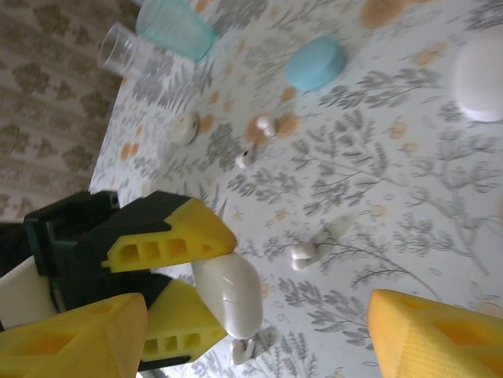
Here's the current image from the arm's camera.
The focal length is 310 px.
Estimate the blue case at pixel (316,64)'s real width, not how big it looks in the image.
[A] 5.8 cm
[B] 10.3 cm
[C] 18.2 cm
[A] 5.8 cm
What's the camera depth reading for the spare white case at pixel (479,75)?
[A] 19.3 cm
[B] 62.3 cm
[C] 34.7 cm
[A] 19.3 cm
